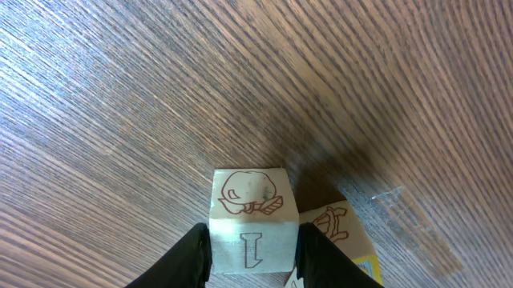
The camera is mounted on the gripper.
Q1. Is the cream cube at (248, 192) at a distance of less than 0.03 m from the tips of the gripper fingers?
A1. Yes

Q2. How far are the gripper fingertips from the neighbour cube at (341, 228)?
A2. 0.040 m

